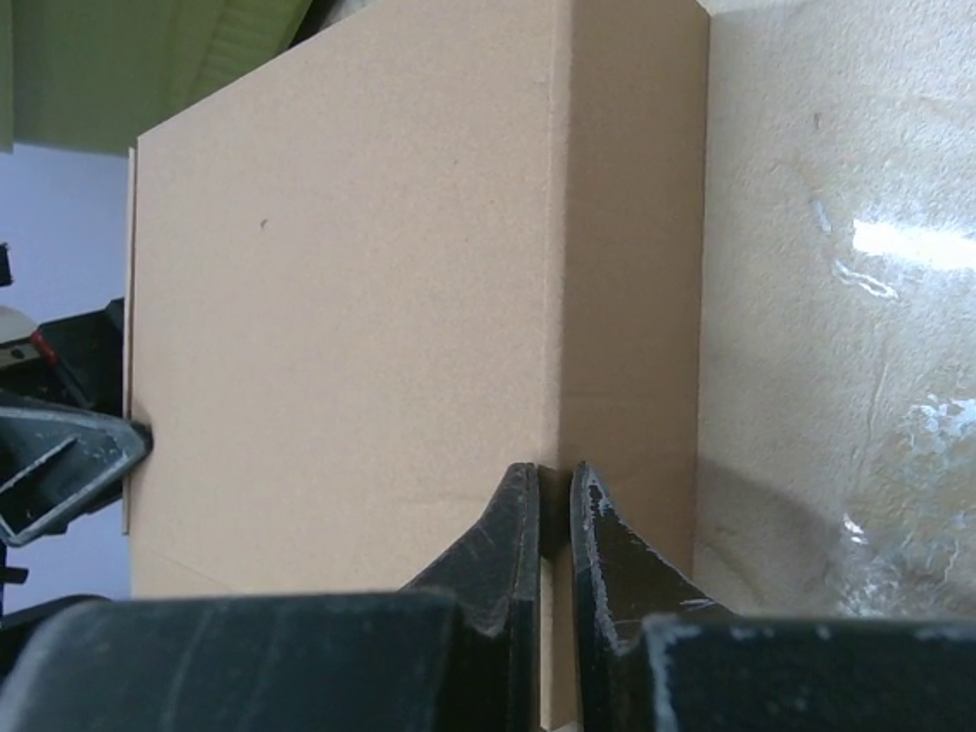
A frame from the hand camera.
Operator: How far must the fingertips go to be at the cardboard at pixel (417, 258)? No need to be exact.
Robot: 7 centimeters
